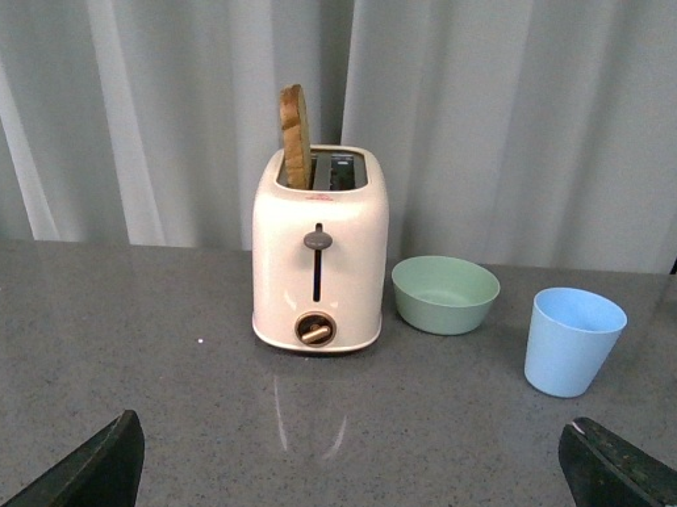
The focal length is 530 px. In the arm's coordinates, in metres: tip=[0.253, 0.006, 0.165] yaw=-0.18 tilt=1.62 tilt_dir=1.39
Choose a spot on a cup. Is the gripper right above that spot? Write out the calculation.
Cup: pixel (561, 360)
Going straight down, the gripper lands: below the picture
Gap right in the picture: about 0.231 m
Gap up in the picture: about 0.319 m
Picture right, in the arm's axes = (cos(yaw), sin(yaw)) = (cos(-0.18), sin(-0.18)) = (0.984, -0.179)
Picture up, in the arm's axes = (-sin(yaw), cos(yaw)) = (0.179, 0.984)
Move = gap right * picture right + gap up * picture up = 0.231 * (0.984, -0.179) + 0.319 * (0.179, 0.984) = (0.284, 0.273) m
New position = tip + move = (0.253, 0.006) + (0.284, 0.273) = (0.537, 0.279) m
Length of the move = sqrt(0.284^2 + 0.273^2) = 0.394 m
Lined up (within 0.02 m)? 0.394 >= 0.02, so no
